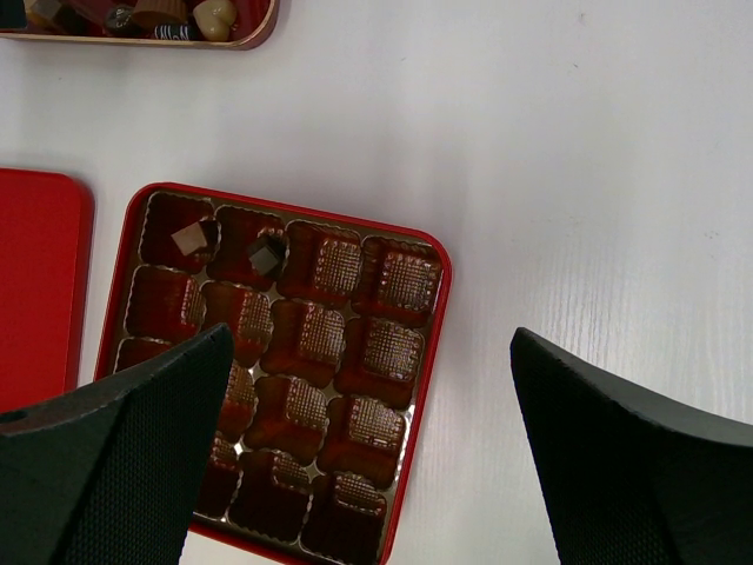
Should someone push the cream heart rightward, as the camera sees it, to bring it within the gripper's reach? Yes
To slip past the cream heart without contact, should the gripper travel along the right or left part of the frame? Right
